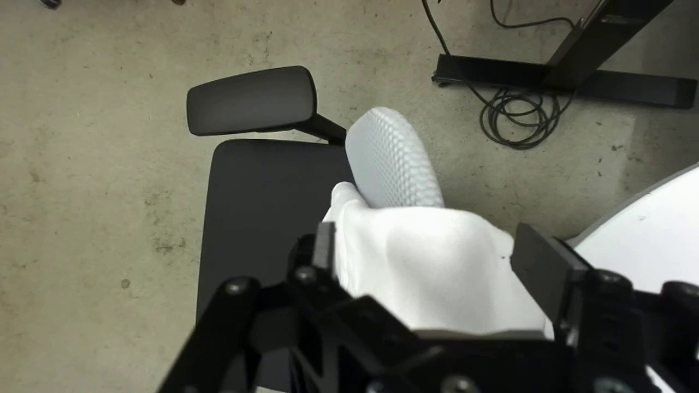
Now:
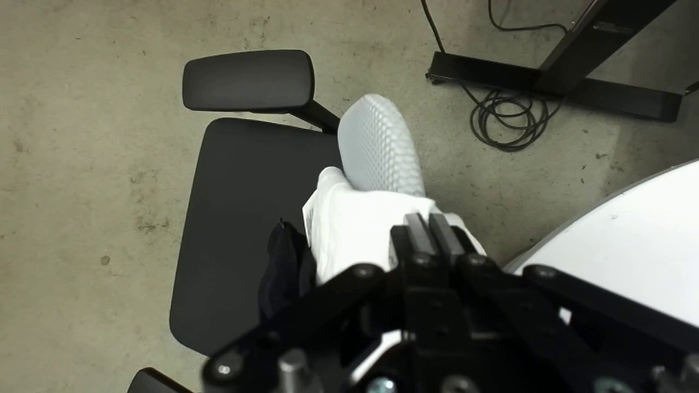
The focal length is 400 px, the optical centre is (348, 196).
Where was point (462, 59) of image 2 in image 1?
[467, 60]
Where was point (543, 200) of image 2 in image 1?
[560, 197]
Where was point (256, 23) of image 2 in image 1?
[259, 39]
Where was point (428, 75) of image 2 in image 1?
[434, 78]
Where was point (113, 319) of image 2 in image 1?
[136, 341]
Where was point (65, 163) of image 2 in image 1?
[81, 190]
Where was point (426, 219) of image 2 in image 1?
moved
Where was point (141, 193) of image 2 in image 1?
[156, 215]
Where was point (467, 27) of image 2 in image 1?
[470, 27]
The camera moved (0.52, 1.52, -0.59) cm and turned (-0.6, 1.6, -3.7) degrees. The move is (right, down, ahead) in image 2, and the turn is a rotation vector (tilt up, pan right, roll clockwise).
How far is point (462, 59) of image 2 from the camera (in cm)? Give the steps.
Match in image 1: (467, 60)
Lens distortion: small
Corrected for the turn = (467, 60) rotated by (0.6, -1.6, 3.7) degrees = (464, 64)
Disparity in y = 64 − 59 = 5 px, too small to triangulate
Depth by eye ≈ 114.2 cm
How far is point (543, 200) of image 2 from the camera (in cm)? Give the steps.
Match in image 1: (560, 197)
Lens distortion: small
Corrected for the turn = (560, 197) rotated by (0.6, -1.6, 3.7) degrees = (546, 206)
Disparity in y = 206 − 200 = 6 px, too small to triangulate
Depth by eye ≈ 113.9 cm
